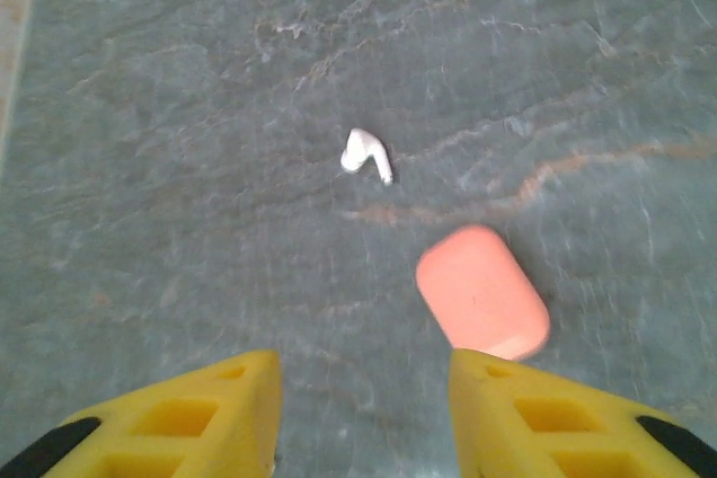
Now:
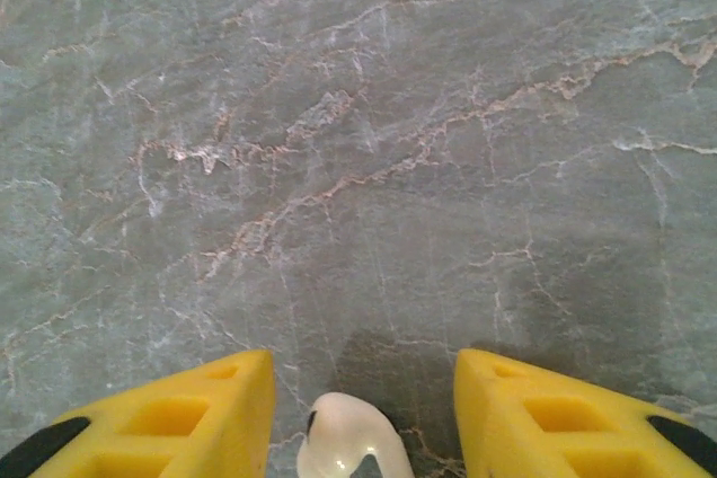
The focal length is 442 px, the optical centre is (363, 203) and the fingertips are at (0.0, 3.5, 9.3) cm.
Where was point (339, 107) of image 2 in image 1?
[365, 4]
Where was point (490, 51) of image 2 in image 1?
out of view
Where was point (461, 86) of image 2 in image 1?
out of view
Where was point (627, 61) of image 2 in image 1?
out of view
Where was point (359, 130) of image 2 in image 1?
[373, 15]
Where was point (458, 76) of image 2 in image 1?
out of view
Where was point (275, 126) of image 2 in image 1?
[332, 13]
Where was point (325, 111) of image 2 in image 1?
[358, 5]
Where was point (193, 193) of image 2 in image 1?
[287, 48]
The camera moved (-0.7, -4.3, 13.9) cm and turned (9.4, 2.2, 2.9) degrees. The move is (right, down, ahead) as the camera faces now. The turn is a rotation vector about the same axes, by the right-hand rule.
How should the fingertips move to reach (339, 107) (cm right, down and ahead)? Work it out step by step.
Same point in image 1: (365, 4)
Lens distortion: small
Corrected for the turn = (365, 4) rotated by (-9.4, -2.2, -2.9) degrees = (341, 86)
Disparity in y = 86 - 107 = -21 px
Pixels from centre = 86 - 203 = -117 px
Depth = (focal length * move down - pixels from centre * move ahead) / disparity = (442 * (-4.3) - (-117) * 13.9) / (-21) = (-1900.6 - (-1626.3)) / (-21) = -274.3 / (-21) = 13.1 cm
Right of the camera = (x - centre x) * depth / focal length = (339 - 363) * 13.1 / 442 = -0.7 cm
Down from the camera = (y - centre y) * depth / focal length = (107 - 203) * 13.1 / 442 = -2.8 cm
Offset = (right, down, depth) - fingertips = (-0.7, -2.8, 13.1) - (0.0, 3.5, 9.3) = (-0.7, -6.3, 3.8) cm
Between the fingers? no
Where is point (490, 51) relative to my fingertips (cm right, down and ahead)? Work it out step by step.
Same point in image 1: out of view, so can't triangulate
Depth ~ 10.6 cm
Right of the camera = (x - centre x) * depth / focal length = (490 - 363) * 10.6 / 442 = 3.0 cm
Down from the camera = (y - centre y) * depth / focal length = (51 - 203) * 10.6 / 442 = -3.6 cm
Offset = (right, down, depth) - fingertips = (3.0, -3.6, 10.6) - (0.0, 3.5, 9.3) = (3.0, -7.1, 1.3) cm
Between the fingers? no
